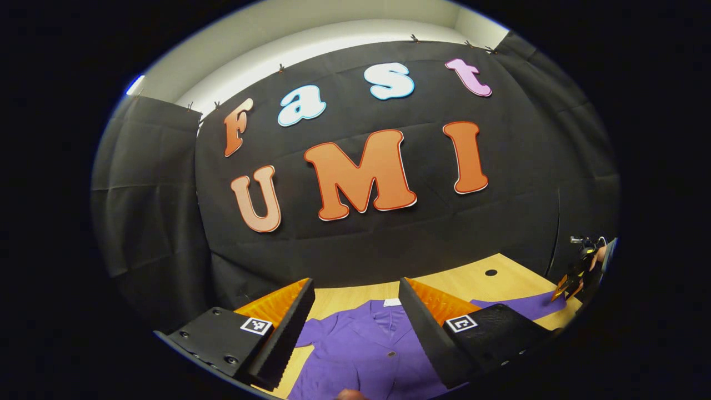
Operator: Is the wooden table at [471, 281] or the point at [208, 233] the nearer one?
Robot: The wooden table at [471, 281]
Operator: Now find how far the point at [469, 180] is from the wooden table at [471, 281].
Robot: Approximately 45.9 cm
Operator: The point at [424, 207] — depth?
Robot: Approximately 63.9 cm
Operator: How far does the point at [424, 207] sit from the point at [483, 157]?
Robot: Approximately 34.2 cm
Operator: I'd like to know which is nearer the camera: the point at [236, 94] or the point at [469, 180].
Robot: The point at [469, 180]
